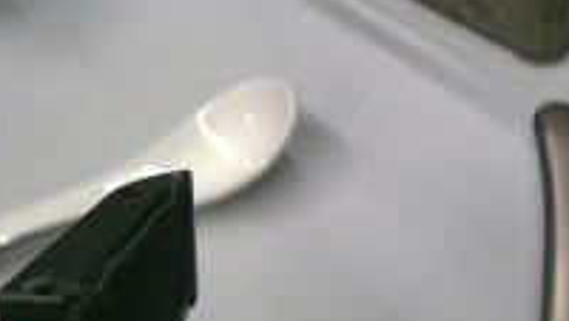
For the surface at (223, 305) and the surface at (132, 262), whose distance to the camera is larger?
the surface at (223, 305)
Does the surface at (157, 126) or the surface at (433, 265) sit farther from the camera?
the surface at (157, 126)
Between the surface at (44, 12) and the surface at (132, 262), what's the distance? A rough figure will do. Write numbers in words.
two hundred seventy-eight millimetres
does the camera sit more than 170 millimetres from the surface at (223, 83)
Return a boolean.
true
Give me the depth of the surface at (44, 12). A rough figure will do. Write numbers in words.
three hundred twenty millimetres
How far from the camera would you say the surface at (468, 203) is? A rough figure will do. Write numbers in words.
one hundred eighty-three millimetres
